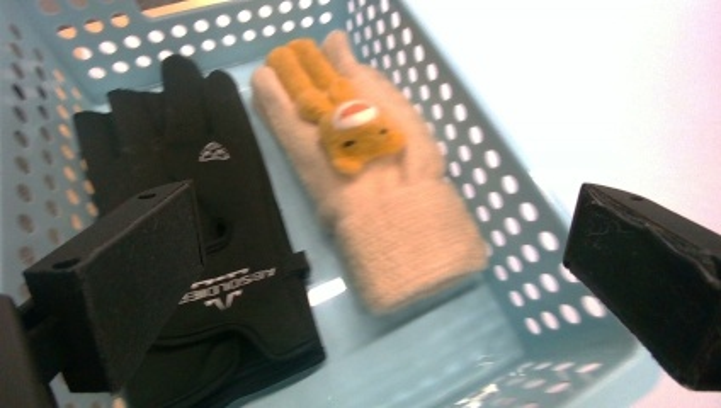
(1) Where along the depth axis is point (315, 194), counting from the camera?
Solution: about 20.2 cm
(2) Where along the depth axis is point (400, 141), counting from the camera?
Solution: about 19.3 cm
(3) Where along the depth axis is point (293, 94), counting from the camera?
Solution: about 23.0 cm
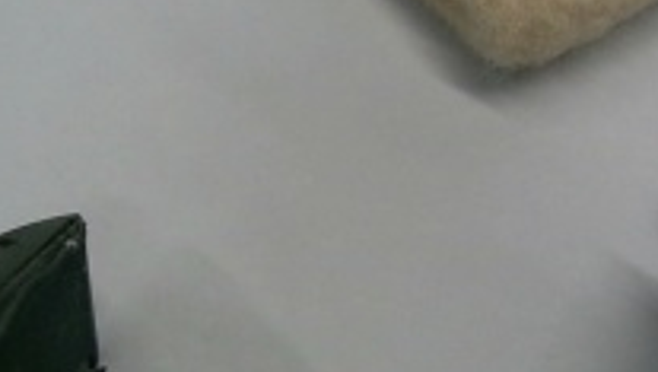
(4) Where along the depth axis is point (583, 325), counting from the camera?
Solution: about 10.7 cm
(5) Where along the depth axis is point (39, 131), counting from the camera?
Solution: about 12.4 cm
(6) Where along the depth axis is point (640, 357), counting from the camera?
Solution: about 10.4 cm
